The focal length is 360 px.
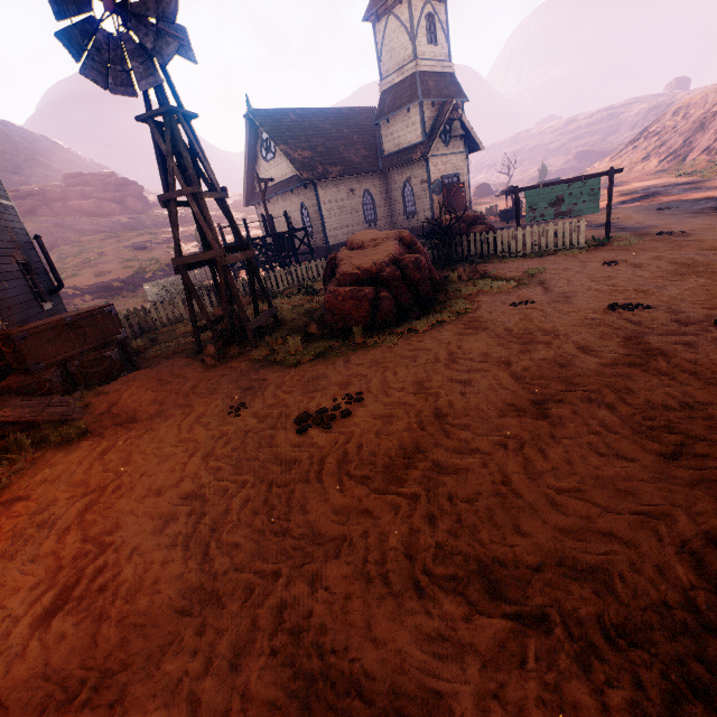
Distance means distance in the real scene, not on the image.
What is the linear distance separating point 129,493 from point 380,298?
575 cm

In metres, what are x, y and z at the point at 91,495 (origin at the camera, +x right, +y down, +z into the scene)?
(-3.34, 1.72, 4.48)

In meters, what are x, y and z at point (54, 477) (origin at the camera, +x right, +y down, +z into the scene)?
(-4.31, 1.69, 5.08)

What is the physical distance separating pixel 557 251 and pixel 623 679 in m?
12.9

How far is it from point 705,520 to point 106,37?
1146 cm

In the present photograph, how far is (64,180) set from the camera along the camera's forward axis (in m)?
50.3

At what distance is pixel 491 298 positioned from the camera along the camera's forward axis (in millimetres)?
9016

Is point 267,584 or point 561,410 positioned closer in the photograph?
point 267,584

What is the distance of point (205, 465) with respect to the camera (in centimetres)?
465

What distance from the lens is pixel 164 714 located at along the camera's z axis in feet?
7.22

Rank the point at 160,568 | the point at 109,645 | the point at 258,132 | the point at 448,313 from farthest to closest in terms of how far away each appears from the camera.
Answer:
1. the point at 258,132
2. the point at 448,313
3. the point at 160,568
4. the point at 109,645

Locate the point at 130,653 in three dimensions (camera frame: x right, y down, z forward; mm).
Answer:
(-1651, 2137, 2596)

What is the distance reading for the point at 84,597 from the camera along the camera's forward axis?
311cm

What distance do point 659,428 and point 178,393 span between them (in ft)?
24.2

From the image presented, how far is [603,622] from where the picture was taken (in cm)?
222

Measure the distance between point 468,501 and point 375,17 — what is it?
2874 cm

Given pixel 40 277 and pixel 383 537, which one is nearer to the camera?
pixel 383 537

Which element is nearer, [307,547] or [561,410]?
[307,547]

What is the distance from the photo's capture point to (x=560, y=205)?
12961 mm

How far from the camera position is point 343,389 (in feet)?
19.5

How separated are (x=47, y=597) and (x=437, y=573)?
3398 millimetres

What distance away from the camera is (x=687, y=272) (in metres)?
7.94

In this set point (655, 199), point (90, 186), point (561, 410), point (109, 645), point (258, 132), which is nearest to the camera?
point (109, 645)
